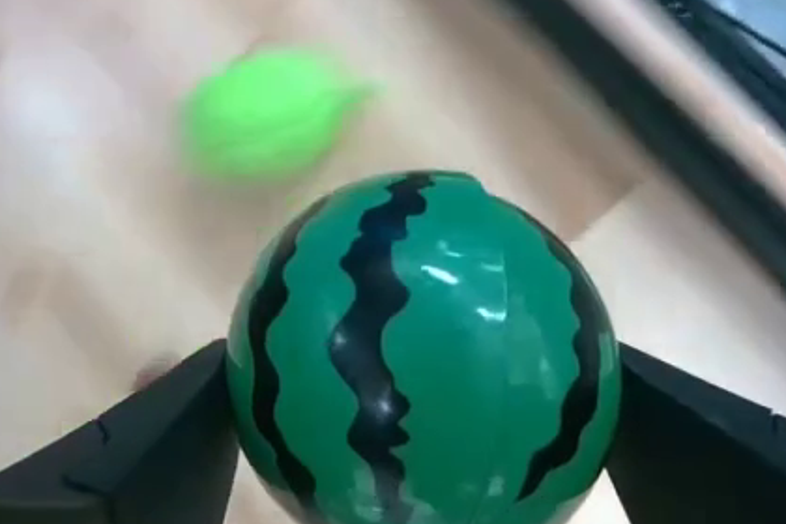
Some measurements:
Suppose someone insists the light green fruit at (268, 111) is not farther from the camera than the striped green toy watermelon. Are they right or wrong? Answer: wrong
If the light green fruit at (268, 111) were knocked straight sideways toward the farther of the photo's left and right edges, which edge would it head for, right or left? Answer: right
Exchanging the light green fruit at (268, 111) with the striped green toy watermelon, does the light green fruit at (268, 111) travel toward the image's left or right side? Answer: right
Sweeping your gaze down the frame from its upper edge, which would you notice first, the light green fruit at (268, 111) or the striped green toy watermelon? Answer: the light green fruit
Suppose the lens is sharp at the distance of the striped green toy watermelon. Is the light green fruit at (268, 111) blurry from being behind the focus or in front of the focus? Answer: behind the focus
